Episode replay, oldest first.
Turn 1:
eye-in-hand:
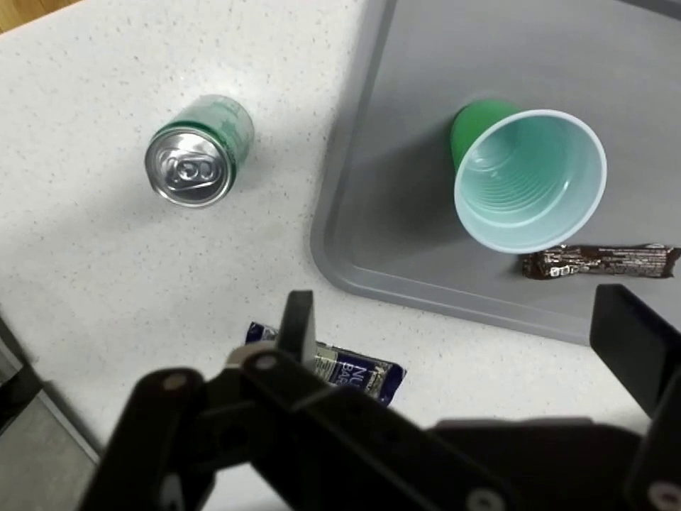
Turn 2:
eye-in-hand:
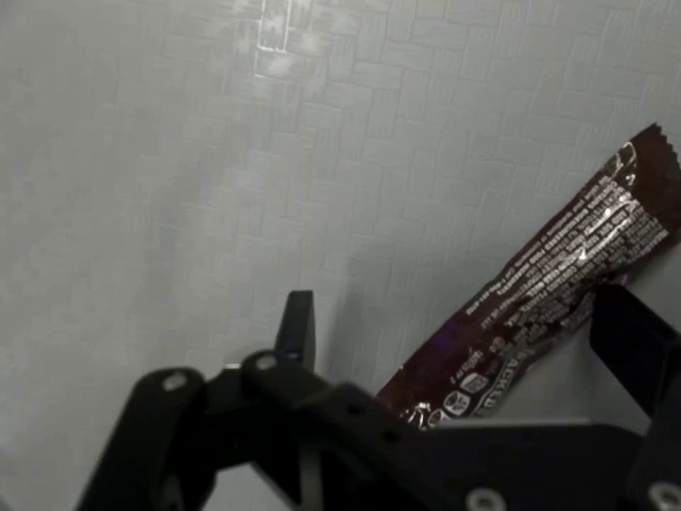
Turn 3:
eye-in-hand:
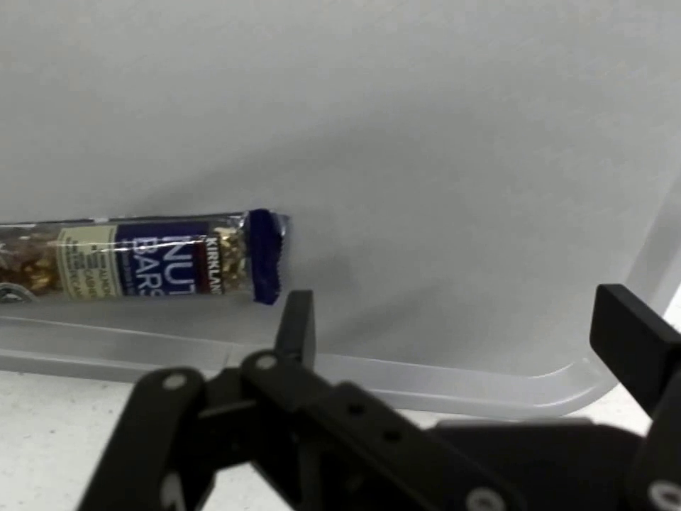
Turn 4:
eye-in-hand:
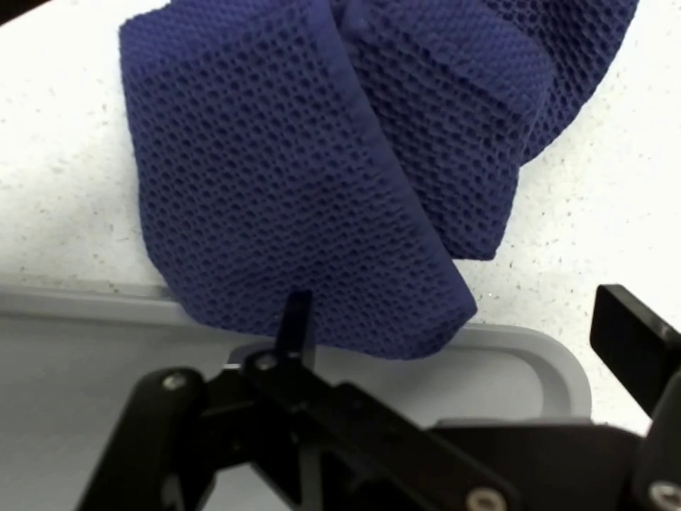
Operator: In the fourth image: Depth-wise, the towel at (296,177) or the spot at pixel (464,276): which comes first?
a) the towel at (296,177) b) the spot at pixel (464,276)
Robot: a
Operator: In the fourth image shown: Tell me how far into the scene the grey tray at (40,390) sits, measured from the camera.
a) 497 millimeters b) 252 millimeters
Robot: b
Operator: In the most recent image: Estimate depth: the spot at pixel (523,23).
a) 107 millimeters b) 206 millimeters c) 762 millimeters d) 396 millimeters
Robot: b
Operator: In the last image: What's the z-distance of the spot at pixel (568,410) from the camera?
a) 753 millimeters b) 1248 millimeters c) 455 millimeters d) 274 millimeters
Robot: d
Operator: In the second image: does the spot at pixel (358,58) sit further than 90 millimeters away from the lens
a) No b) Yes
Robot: b
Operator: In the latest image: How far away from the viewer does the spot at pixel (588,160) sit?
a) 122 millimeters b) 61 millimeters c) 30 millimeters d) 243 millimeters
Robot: d
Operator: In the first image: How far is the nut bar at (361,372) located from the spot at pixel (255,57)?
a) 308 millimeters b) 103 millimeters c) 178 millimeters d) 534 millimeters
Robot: a
